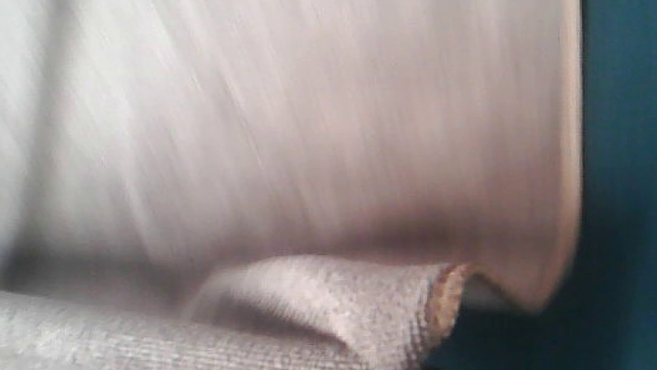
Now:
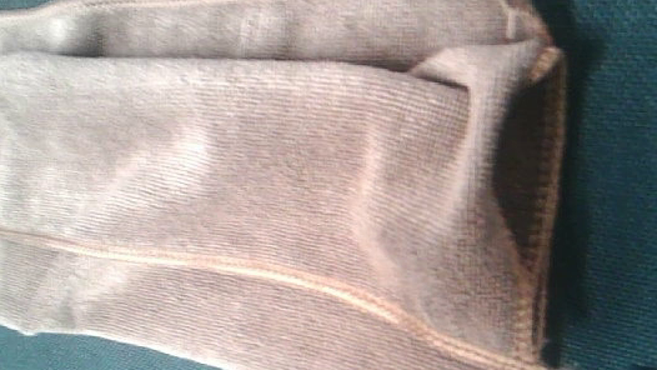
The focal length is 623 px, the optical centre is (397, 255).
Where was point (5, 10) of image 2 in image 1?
out of view
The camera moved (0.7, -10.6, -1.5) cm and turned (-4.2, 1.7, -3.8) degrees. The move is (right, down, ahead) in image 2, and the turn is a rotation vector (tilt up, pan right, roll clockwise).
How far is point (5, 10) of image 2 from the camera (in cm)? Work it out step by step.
Match in image 1: out of view, so can't triangulate
Depth by eye: about 26.4 cm
